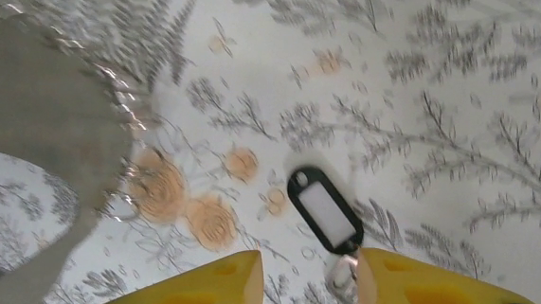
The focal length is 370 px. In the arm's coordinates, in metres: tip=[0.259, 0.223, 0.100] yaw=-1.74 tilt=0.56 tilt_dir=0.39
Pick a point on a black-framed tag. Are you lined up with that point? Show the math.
Black-framed tag: at (337, 228)
Where the gripper would land: (366, 204)
Offset right in the image ≈ -0.014 m
Offset up in the image ≈ -0.012 m
Image right, in the arm's axes = (cos(yaw), sin(yaw)) = (cos(-1.74), sin(-1.74)) = (-0.168, -0.986)
Image up, in the arm's axes = (-sin(yaw), cos(yaw)) = (0.986, -0.168)
Move = offset right × image right + offset up × image up = -0.014 × (-0.168, -0.986) + (-0.012) × (0.986, -0.168) = (-0.009, 0.016) m
Target = tip + move = (0.259, 0.223) + (-0.009, 0.016) = (0.250, 0.239) m
Length of the move = √((-0.009)² + 0.016²) = 0.018 m
Lined up (within 0.02 m)? 0.018 < 0.02, so yes
